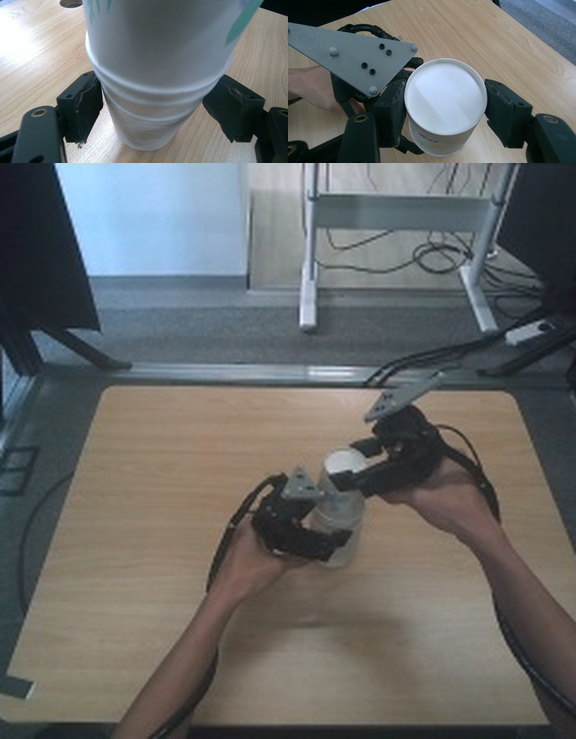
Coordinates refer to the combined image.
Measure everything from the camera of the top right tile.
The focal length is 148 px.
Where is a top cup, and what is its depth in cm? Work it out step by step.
Location: (445, 98)
Edges: (405, 85), (476, 125)
Size in pixels = sqrt((476 - 405)**2 + (125 - 85)**2) = 81 px
Actual size ~ 4.7 cm
Depth = focal length * actual size / size in pixels = 148 * 4.7 / 81 = 8.6 cm
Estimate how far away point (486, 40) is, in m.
0.38
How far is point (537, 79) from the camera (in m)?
0.32
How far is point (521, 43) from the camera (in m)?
0.37
